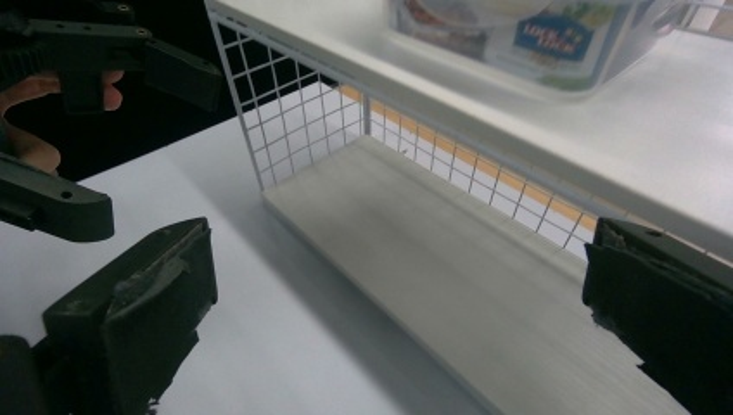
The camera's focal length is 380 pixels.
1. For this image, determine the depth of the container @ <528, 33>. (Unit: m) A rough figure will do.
Roughly 0.14 m
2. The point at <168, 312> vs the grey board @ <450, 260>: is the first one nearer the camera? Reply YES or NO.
YES
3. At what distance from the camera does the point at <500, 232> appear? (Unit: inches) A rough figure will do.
Roughly 14 in
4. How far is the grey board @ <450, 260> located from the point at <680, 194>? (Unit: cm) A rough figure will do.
Roughly 22 cm
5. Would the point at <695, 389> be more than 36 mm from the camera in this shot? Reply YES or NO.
YES
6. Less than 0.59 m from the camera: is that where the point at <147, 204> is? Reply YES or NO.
YES
